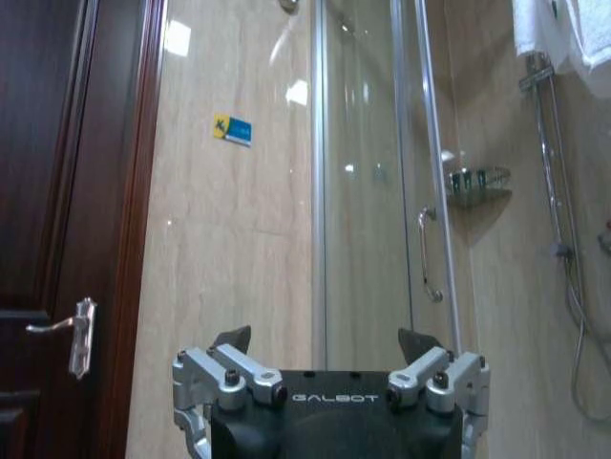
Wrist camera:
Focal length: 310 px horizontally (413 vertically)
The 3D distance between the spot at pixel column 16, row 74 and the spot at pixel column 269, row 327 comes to 33 inches.
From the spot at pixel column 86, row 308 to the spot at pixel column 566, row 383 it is 61 inches.
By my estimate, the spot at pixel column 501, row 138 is 55 inches from the camera.
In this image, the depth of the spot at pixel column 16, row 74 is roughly 32 inches.
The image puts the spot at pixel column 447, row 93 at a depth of 63 inches.
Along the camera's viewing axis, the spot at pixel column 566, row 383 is 43 inches out.
